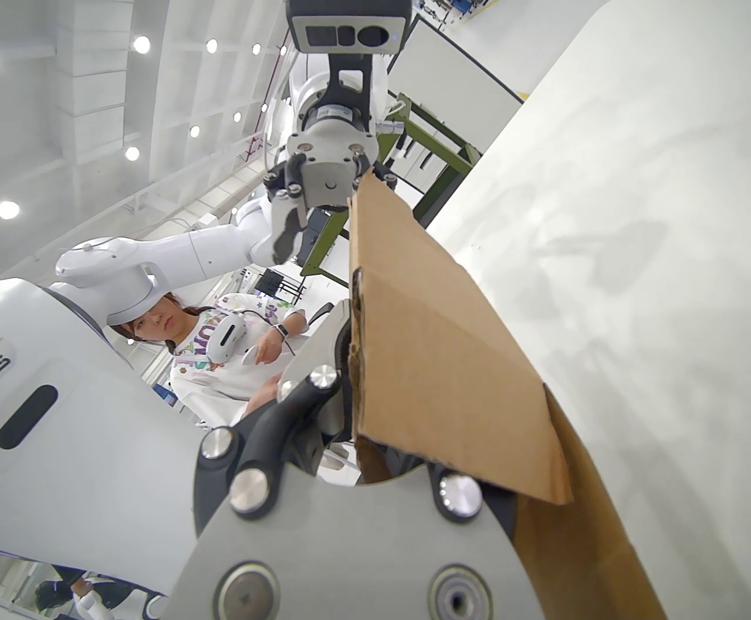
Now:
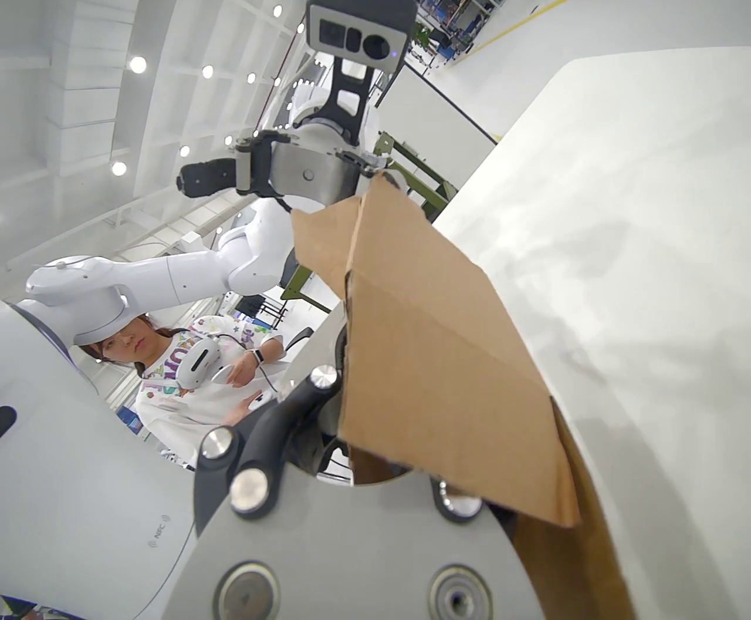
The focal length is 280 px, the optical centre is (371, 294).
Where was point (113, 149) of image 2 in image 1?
[125, 134]
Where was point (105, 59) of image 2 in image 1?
[110, 42]
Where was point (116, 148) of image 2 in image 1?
[128, 133]
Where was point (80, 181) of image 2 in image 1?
[96, 169]
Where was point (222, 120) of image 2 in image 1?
[229, 96]
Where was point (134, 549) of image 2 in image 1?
[179, 514]
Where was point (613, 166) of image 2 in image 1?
[665, 110]
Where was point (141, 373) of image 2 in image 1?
[172, 350]
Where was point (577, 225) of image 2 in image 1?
[627, 176]
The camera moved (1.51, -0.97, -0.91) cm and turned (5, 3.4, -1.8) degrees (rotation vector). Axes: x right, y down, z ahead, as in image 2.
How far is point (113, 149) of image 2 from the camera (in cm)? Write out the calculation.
In image 1: (125, 134)
Lens distortion: too large to triangulate
Estimated depth ≈ 392.6 cm
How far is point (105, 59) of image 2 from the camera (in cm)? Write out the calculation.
In image 1: (110, 42)
Lens distortion: too large to triangulate
Estimated depth ≈ 309.3 cm
